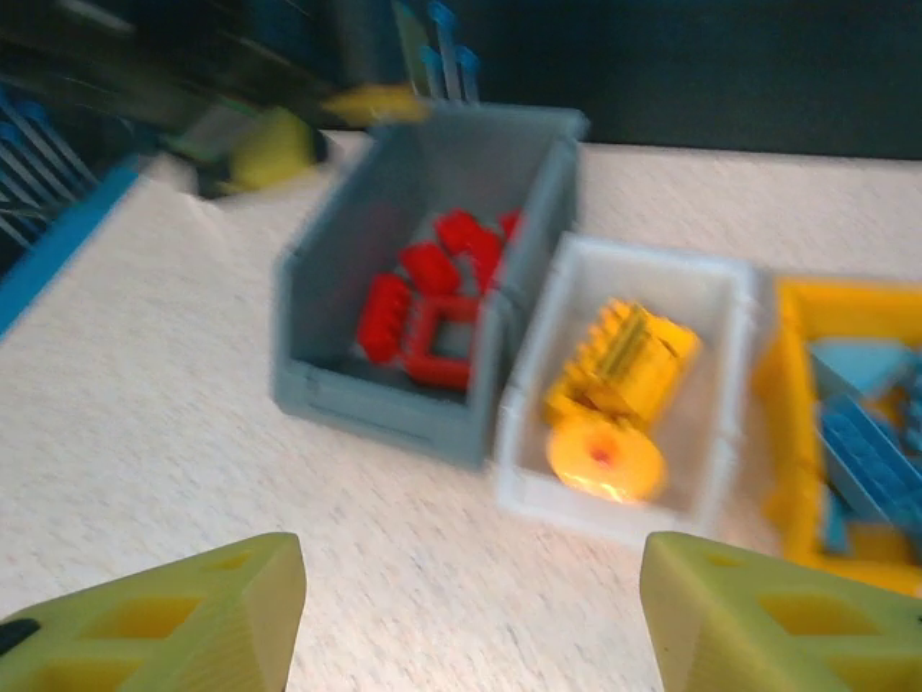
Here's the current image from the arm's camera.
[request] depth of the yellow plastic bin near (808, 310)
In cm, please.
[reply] approximately 34.7 cm
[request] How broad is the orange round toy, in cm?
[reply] approximately 4.2 cm
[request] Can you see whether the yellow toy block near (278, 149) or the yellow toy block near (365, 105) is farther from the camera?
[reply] the yellow toy block near (278, 149)
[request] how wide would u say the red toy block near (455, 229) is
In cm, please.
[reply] approximately 3.3 cm
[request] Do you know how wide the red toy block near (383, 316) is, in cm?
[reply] approximately 3.3 cm
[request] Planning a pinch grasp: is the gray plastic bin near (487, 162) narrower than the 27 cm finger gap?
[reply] yep
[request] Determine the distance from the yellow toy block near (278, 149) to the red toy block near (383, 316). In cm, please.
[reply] approximately 17.9 cm
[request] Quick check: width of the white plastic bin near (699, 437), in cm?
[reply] approximately 12.4 cm
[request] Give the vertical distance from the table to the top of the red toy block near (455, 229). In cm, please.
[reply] approximately 2.6 cm
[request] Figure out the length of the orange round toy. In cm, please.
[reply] approximately 6.7 cm
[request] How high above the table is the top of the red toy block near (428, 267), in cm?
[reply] approximately 3.0 cm
